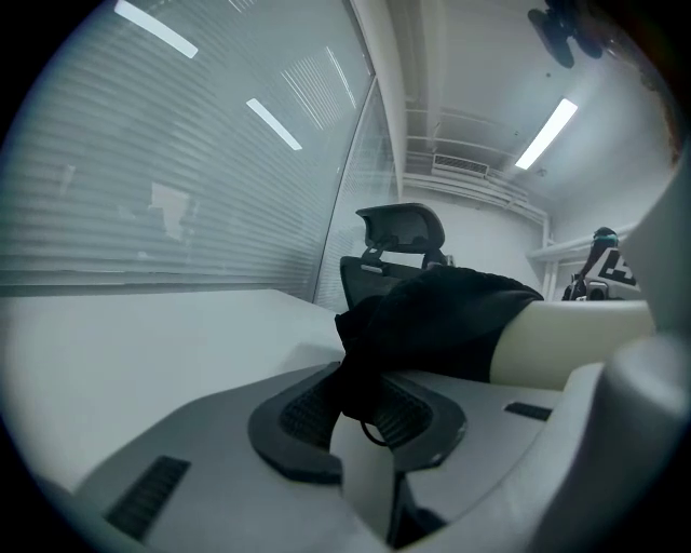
Give the depth of the point at (x=356, y=208) relative to the camera. Report lengths in meters.
1.078
How far would I have to move to get from the point at (x=256, y=253) to the point at (x=284, y=366) in a straight line, in meters?
0.392
0.35 metres — is the point at (x=265, y=268) closer than that to the camera? Reply YES or NO.
NO.
I'd like the distance from the camera to the point at (x=239, y=250). Report lengths in meters.
0.396
